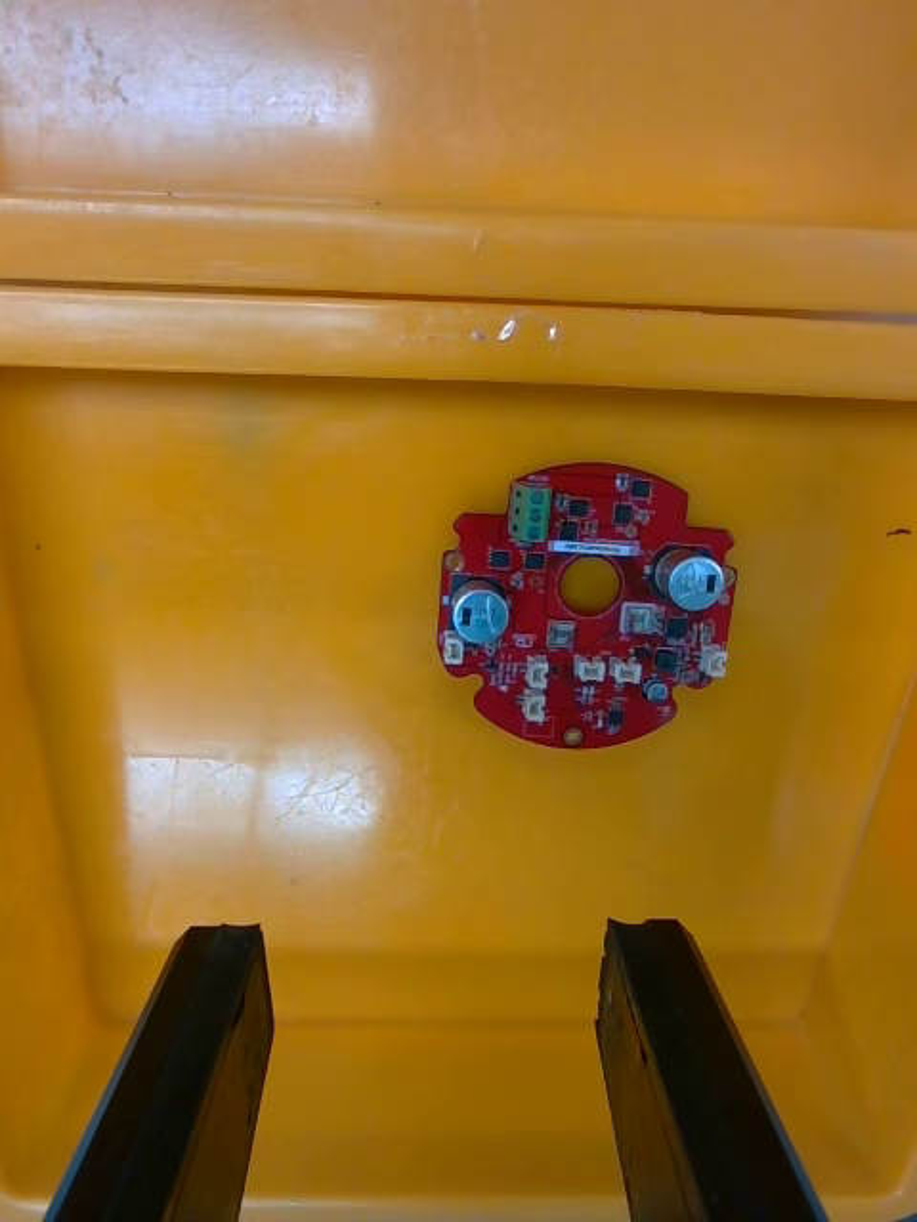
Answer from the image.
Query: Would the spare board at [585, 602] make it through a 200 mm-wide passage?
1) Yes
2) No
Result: 1
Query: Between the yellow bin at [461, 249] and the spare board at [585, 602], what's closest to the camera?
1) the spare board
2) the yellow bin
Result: 2
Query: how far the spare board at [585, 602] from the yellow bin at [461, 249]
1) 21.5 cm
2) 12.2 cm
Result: 2
